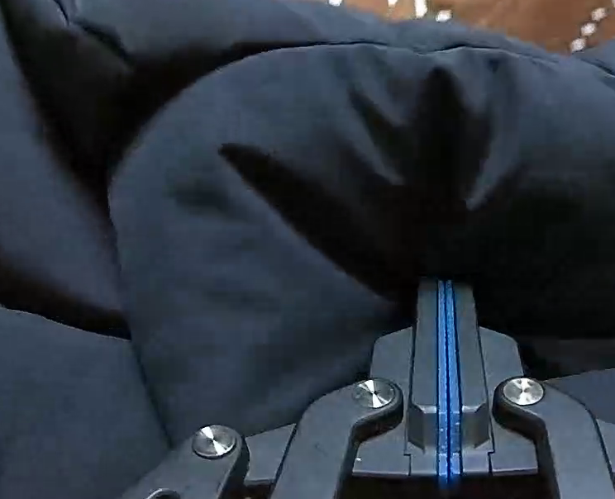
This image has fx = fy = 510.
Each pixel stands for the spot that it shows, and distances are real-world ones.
how far is it the spot at (159, 20) to the spot at (538, 296)
Tell me briefly. -> 3.7 inches or so.
Which lies at a shorter distance from the camera: the spot at (569, 282) or the spot at (570, 493)? Answer in a sentence. -> The spot at (570, 493) is nearer the lens.
Is the spot at (585, 45) further away from the camera than the spot at (143, 132)? -> yes
